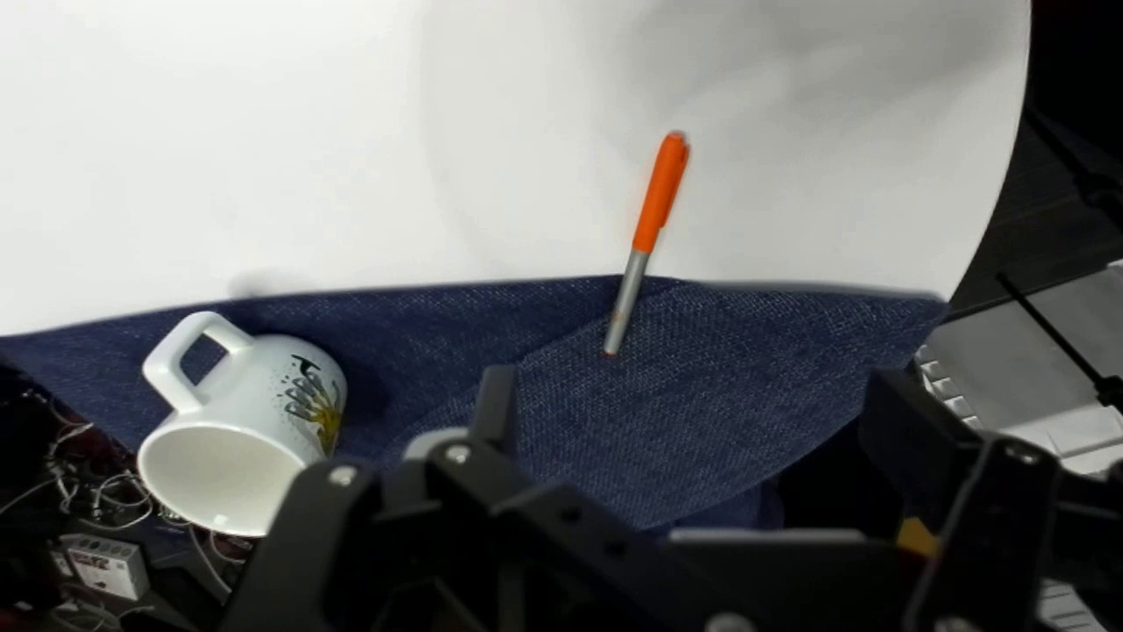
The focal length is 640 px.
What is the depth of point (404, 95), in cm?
31.0
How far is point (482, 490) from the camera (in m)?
0.104
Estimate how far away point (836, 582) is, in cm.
8.7
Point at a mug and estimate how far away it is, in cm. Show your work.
Position in the image: (264, 404)
Edge pixels: (201, 528), (259, 336)
Apparent size = √((259 − 201)² + (528 − 336)²) = 201 px
Actual size ≈ 11.1 cm
Depth = focal length × actual size / apparent size = 640 × 11.1 / 201 = 35.3 cm
